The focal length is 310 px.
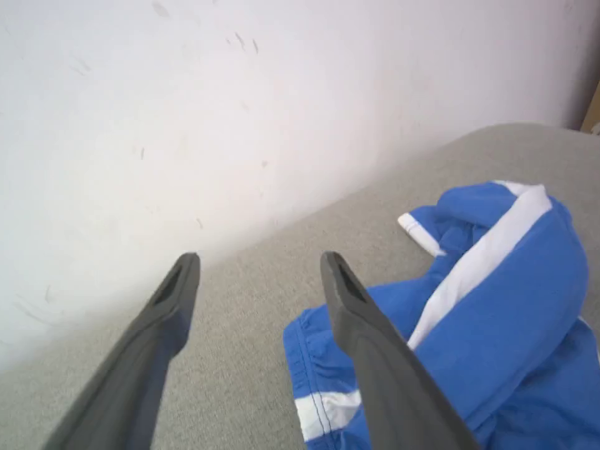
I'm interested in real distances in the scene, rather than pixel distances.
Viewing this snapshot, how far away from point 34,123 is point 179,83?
153mm

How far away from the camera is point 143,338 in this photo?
0.07 m

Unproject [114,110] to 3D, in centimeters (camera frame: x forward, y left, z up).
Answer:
(31.0, 20.1, 12.4)

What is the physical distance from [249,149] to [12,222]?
11.62 inches

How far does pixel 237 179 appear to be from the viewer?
435mm

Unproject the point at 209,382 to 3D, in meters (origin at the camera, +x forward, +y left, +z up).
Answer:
(0.240, 0.072, -0.125)

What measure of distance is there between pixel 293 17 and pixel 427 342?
0.37 meters

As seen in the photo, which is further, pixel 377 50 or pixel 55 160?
pixel 377 50

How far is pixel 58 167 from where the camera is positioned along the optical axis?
309 millimetres

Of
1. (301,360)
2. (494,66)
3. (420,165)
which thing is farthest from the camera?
(494,66)

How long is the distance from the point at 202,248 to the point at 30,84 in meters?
0.29

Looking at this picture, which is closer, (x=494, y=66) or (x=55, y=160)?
(x=55, y=160)

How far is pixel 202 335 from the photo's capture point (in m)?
0.28

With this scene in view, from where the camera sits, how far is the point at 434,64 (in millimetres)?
503

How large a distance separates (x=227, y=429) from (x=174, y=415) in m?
0.05

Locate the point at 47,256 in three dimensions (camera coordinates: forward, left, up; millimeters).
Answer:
(354, 316, -40)

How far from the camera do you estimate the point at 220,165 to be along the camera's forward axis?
41.0 cm

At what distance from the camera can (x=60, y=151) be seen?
30.2cm

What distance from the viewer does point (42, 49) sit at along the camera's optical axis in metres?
0.25

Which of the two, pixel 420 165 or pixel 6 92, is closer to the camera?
pixel 6 92

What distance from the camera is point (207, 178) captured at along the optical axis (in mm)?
410

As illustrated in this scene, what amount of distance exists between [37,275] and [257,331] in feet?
1.03

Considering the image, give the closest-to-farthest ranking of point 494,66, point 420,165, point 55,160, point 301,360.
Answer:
point 301,360 → point 55,160 → point 420,165 → point 494,66
